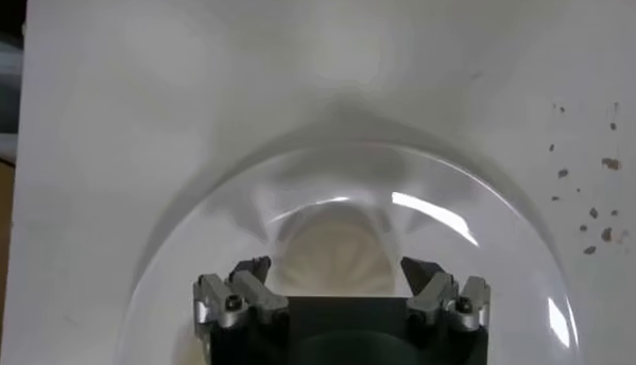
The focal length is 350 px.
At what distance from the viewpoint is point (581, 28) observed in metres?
0.28

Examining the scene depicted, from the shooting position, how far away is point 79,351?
244 mm

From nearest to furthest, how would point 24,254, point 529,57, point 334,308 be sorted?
point 334,308
point 24,254
point 529,57

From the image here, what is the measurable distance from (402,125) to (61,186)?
0.25 meters

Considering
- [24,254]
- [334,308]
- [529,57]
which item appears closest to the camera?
[334,308]

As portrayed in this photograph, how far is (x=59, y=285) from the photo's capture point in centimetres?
24.4

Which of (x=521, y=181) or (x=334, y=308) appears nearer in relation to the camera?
(x=334, y=308)

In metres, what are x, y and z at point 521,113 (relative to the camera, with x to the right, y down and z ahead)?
(0.160, -0.054, 0.273)

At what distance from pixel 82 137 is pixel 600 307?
41.3 cm

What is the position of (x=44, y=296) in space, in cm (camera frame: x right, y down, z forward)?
(-19.0, 7.9, 24.3)

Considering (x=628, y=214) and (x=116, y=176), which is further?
(x=628, y=214)

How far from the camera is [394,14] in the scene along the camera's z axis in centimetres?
26.7

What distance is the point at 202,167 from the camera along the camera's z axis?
254mm

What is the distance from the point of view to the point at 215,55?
25.6 cm

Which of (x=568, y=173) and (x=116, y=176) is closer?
(x=116, y=176)

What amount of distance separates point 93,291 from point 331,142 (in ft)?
0.65

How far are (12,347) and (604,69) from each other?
485 mm

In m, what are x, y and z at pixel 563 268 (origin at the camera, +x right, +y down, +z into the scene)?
(0.194, 0.068, 0.274)

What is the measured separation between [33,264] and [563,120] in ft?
1.33

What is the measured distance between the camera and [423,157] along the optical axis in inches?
9.51

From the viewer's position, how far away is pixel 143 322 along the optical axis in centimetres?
23.1

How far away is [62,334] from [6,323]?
3.6 cm

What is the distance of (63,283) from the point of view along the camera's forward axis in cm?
24.4
